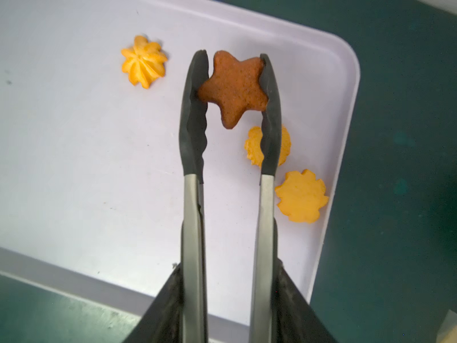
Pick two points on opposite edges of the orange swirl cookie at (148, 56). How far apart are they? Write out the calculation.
Physical size ≈ 4.0 cm
Edge pixels: (127, 73), (161, 47)
Size in the image = √((161 − 127)² + (73 − 47)²) = 43 px
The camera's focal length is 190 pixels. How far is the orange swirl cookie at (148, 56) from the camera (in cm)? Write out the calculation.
Distance from the camera = focal length × physical size / size in the image = 190 × 4.0 / 43 = 17.7 cm
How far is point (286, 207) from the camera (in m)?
0.17
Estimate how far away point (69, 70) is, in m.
0.19
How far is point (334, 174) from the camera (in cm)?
17.5
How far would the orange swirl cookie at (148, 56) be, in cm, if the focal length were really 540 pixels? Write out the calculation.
Distance from the camera = focal length × physical size / size in the image = 540 × 4.0 / 43 = 50.2 cm
